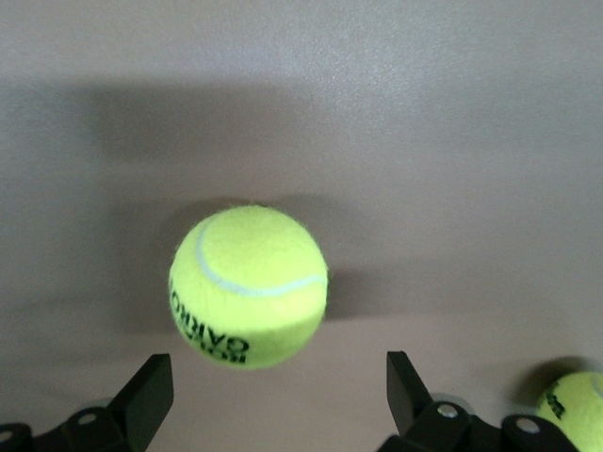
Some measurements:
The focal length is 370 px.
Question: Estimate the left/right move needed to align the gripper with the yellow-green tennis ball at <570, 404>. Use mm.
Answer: Looks like 165 millimeters right.

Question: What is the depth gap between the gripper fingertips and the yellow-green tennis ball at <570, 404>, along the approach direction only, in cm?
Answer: Looks like 3.7 centimeters.

